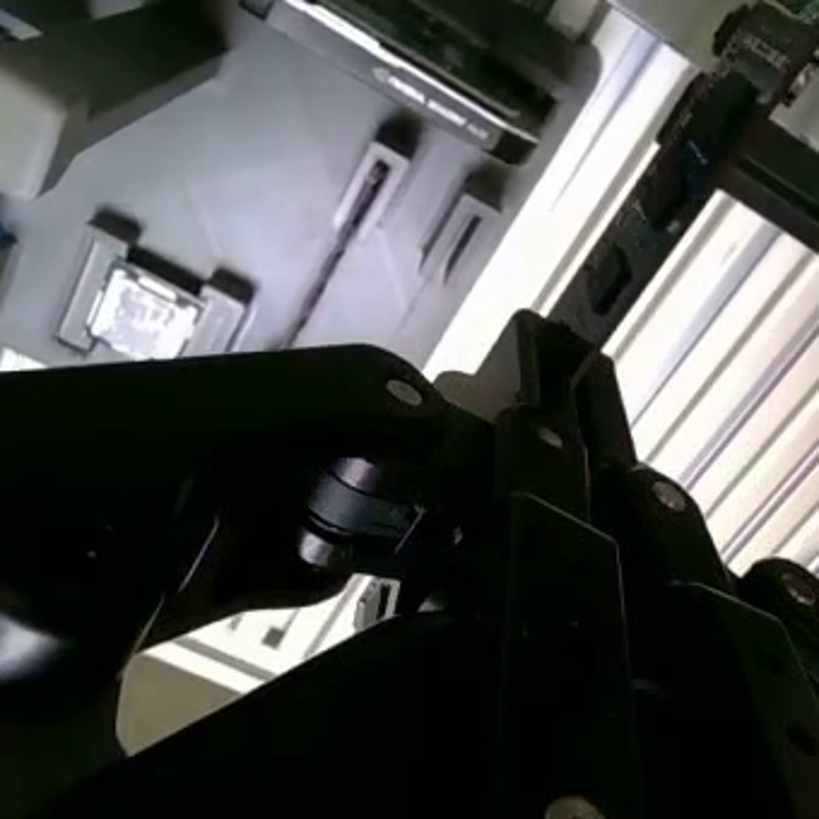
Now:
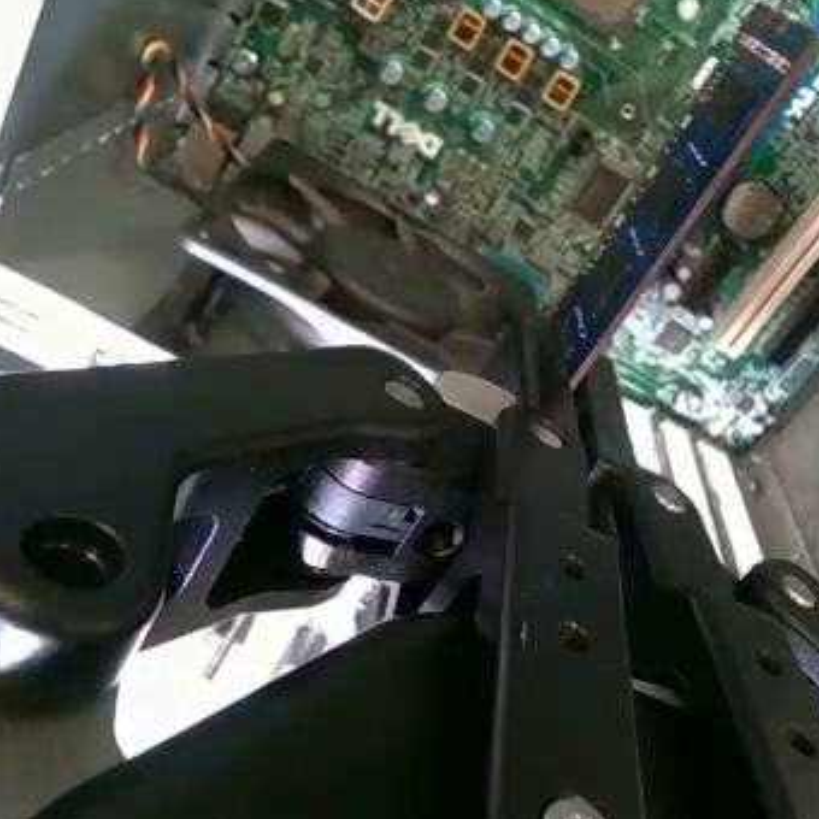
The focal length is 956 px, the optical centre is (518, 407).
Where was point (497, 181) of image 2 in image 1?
out of view
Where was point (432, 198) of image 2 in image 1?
out of view
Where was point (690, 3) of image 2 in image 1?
out of view
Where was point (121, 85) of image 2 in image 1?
out of view
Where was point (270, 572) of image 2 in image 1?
on the gripper
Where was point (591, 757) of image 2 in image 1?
on the gripper
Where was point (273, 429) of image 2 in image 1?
on the gripper
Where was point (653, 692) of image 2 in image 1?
on the gripper
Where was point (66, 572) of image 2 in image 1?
on the gripper
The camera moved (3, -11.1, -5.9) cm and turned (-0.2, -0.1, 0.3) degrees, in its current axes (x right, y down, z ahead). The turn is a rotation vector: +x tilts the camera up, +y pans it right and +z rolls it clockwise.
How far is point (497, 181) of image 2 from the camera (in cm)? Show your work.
Match in image 1: out of view, so can't triangulate
Estimated depth ≈ 33.9 cm
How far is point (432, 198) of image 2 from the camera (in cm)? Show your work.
Match in image 1: out of view, so can't triangulate
Estimated depth ≈ 34.0 cm
